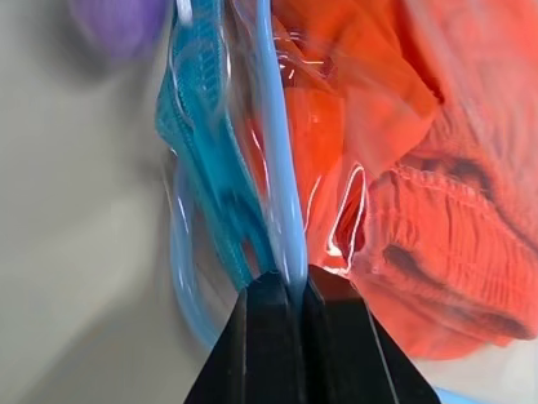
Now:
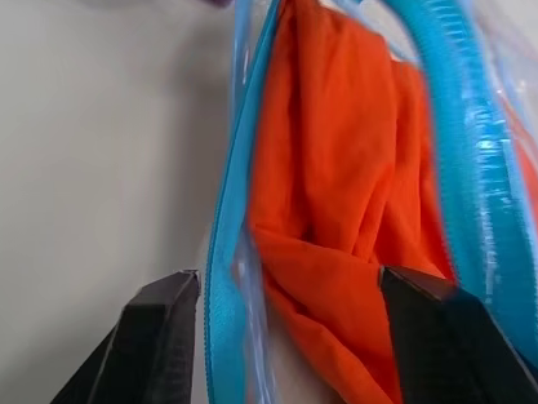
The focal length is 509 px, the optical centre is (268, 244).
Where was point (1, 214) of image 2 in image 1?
out of view
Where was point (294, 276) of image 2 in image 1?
hidden
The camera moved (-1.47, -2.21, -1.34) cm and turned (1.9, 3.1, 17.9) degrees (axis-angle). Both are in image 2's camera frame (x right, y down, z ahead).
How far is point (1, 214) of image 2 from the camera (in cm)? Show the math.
Match in image 1: out of view, so can't triangulate
Depth ~ 12.0 cm
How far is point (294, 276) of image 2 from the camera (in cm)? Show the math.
Match in image 1: hidden, so can't triangulate
Depth ~ 14.0 cm
